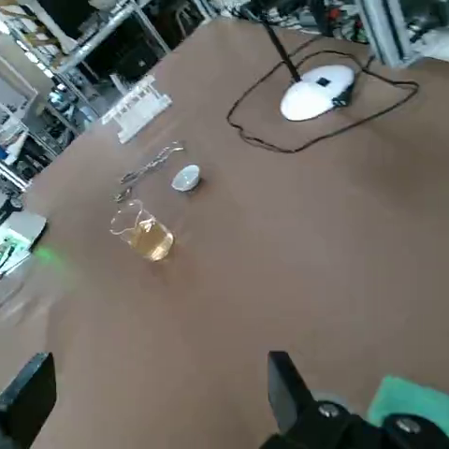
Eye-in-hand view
Would the gripper have to move left or right to meet the green cloth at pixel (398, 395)?

Right.

What is the depth value of the green cloth? Round it.

12 inches.

up or down in the picture so the gripper points at the green cloth

Down.

